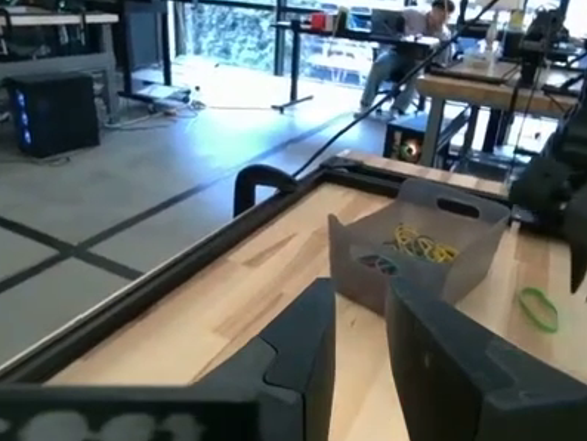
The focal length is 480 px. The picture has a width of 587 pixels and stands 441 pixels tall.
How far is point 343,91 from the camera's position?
4.803 m

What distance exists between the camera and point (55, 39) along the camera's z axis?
3.464m

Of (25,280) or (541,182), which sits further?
(25,280)

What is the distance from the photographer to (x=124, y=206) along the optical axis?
2612 millimetres

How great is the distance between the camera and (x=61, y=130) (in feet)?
10.528

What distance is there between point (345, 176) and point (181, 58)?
509.9 cm

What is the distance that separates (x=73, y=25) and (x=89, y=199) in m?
1.614

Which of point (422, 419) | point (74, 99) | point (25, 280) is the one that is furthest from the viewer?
point (74, 99)

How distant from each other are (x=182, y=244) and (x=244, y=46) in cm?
338.2

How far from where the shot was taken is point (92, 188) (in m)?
2.806

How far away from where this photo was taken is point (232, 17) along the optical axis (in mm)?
4955

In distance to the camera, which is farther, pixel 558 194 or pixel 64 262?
pixel 64 262

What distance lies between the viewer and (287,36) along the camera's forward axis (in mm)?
4821

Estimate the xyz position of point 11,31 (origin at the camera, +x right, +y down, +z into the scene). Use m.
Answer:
(-1.818, -1.217, 3.151)

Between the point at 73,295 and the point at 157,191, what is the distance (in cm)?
103.2

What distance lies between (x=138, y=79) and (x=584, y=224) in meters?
5.000

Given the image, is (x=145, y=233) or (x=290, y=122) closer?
(x=145, y=233)

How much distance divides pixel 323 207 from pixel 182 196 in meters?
2.174

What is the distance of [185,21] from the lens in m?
5.193

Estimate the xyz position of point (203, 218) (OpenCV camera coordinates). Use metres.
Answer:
(-0.468, -0.012, 2.538)

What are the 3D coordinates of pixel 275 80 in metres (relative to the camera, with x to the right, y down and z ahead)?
(-0.180, -1.456, 4.986)

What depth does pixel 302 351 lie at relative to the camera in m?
0.070

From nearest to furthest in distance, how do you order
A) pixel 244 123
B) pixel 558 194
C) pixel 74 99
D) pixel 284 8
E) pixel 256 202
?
1. pixel 558 194
2. pixel 256 202
3. pixel 74 99
4. pixel 244 123
5. pixel 284 8
